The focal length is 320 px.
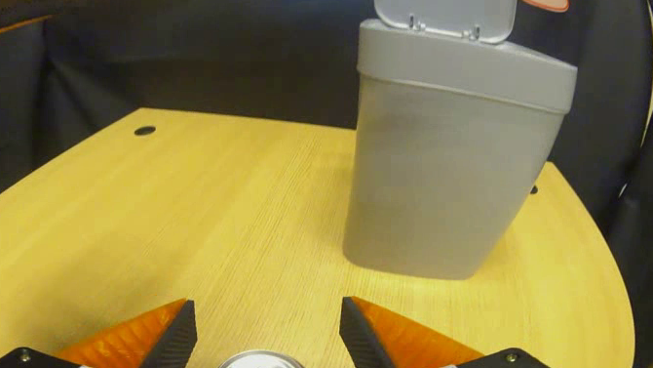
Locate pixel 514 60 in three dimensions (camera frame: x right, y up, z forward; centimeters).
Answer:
(14.6, 10.0, 18.2)

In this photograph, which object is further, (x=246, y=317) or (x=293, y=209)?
(x=293, y=209)

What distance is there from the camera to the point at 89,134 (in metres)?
0.70

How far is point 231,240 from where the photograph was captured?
0.38 m

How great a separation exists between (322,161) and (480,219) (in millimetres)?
331

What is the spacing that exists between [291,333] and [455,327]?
7.22 inches

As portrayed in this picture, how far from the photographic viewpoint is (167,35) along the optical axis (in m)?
0.57

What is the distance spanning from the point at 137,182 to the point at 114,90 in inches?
17.60

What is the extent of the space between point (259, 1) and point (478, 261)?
62.7cm

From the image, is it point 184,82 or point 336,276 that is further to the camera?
point 184,82

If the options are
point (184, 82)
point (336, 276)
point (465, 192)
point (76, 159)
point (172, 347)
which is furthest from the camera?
point (184, 82)

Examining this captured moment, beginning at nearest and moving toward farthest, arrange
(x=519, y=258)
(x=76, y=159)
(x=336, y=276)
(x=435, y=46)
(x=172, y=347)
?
1. (x=172, y=347)
2. (x=435, y=46)
3. (x=336, y=276)
4. (x=519, y=258)
5. (x=76, y=159)

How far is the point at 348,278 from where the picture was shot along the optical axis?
0.35m

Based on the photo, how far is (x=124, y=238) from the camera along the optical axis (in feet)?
1.13

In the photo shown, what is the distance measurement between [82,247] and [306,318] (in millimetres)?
315

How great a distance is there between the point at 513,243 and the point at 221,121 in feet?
2.17

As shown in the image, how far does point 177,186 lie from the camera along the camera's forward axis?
457 millimetres

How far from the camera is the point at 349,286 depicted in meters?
0.34

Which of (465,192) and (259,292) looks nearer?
(465,192)

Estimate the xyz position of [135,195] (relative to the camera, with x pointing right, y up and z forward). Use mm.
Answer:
(-300, -24, 422)

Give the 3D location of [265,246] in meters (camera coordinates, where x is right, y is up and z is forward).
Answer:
(-0.075, -0.090, 0.376)

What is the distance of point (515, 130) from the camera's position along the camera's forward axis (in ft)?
0.72

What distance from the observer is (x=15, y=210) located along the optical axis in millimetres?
331
